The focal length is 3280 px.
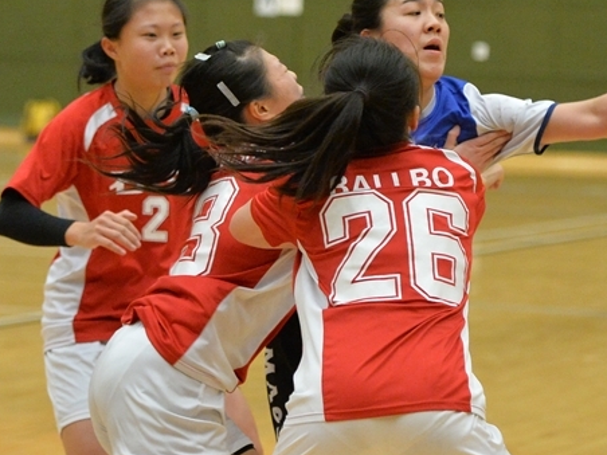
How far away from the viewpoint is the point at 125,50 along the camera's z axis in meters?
8.50

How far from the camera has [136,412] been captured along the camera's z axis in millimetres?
6682

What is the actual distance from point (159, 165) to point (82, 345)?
1.35 m

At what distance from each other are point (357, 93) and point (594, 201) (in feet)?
80.9

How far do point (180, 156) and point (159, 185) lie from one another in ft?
0.35

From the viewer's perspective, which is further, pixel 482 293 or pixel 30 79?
pixel 30 79

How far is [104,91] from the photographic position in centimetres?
858

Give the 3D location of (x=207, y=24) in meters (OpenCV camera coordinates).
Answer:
(-1.20, -2.53, 41.02)

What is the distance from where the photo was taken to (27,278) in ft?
66.8

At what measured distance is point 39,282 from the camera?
20.1 m

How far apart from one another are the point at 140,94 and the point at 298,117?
2.48m

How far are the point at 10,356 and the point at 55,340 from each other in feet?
23.4

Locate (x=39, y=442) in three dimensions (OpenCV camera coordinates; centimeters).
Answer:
(-98, 80, 1222)

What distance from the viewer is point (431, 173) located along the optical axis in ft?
20.2

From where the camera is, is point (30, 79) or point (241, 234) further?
point (30, 79)

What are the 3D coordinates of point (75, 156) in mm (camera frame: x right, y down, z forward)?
(-576, -180, 8331)

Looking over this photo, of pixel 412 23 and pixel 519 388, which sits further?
pixel 519 388

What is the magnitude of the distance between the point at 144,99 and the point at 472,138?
1.12 metres

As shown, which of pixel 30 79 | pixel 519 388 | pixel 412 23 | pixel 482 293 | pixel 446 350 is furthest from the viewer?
pixel 30 79

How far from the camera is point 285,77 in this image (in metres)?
7.17

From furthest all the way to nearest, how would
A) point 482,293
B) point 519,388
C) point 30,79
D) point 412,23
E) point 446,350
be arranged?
point 30,79 → point 482,293 → point 519,388 → point 412,23 → point 446,350

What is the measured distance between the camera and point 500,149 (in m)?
7.91

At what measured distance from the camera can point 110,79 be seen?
8.81 meters
